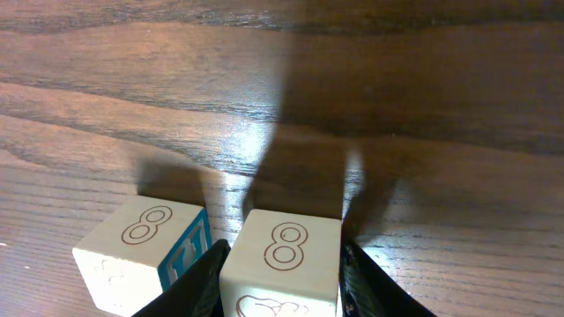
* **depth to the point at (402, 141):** 7.6 centimeters
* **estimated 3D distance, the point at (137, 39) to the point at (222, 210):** 6.1 centimeters
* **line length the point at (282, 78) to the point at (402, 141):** 3.6 centimeters
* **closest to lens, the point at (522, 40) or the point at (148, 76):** the point at (522, 40)
